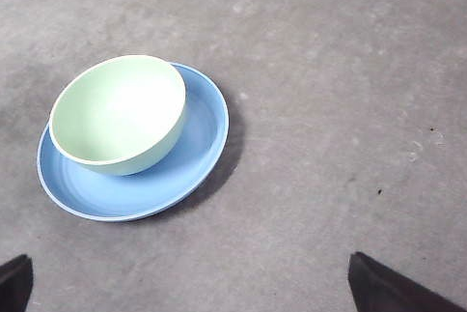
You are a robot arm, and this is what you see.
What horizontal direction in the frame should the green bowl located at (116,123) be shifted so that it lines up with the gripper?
right
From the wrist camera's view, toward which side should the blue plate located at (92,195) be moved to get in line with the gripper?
right
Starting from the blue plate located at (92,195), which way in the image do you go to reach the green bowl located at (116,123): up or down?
up
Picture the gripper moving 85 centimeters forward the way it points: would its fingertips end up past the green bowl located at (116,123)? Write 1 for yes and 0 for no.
1
